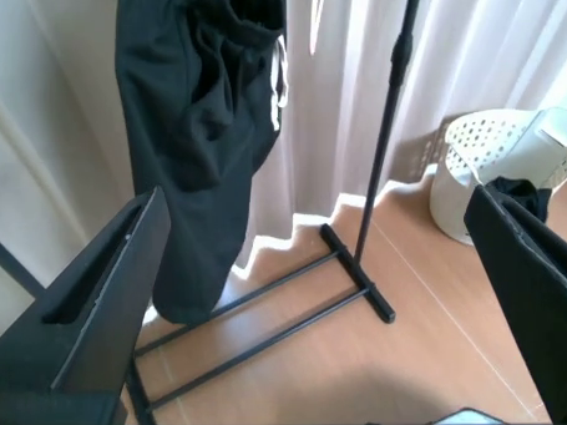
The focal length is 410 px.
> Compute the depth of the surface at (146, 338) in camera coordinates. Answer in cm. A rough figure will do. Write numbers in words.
one hundred twenty-six centimetres
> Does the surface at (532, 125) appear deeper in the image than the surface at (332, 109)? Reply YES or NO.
YES
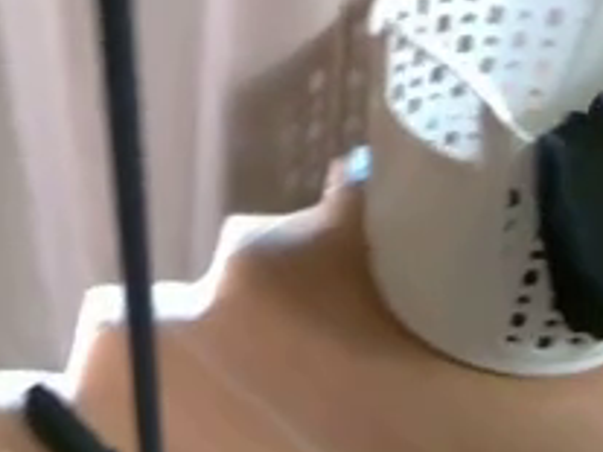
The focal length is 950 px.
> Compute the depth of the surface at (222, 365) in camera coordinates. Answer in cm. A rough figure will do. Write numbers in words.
one hundred six centimetres
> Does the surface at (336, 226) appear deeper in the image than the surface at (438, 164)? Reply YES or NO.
YES
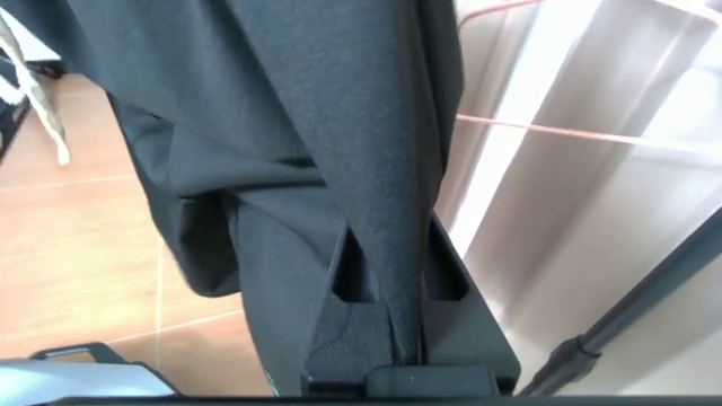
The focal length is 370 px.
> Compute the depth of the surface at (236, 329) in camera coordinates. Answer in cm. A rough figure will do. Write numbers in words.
one hundred thirteen centimetres
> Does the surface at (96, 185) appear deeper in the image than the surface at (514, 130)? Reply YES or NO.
YES
